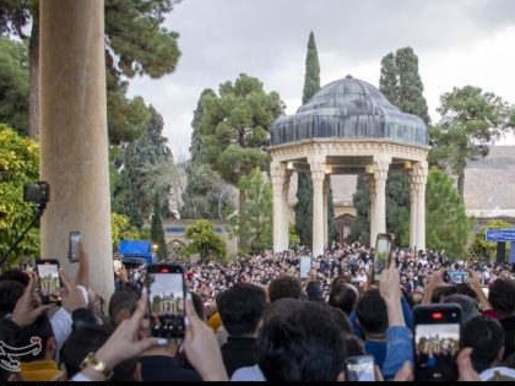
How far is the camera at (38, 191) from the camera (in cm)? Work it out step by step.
Edges: (23, 193), (50, 193)
Physical size ~ 31.0 cm
Size in pixels = 50 - 23 = 27 px
Focal length ~ 830 px
Depth = focal length * physical size / size in pixels = 830 * 31.0 / 27 = 953.0 cm
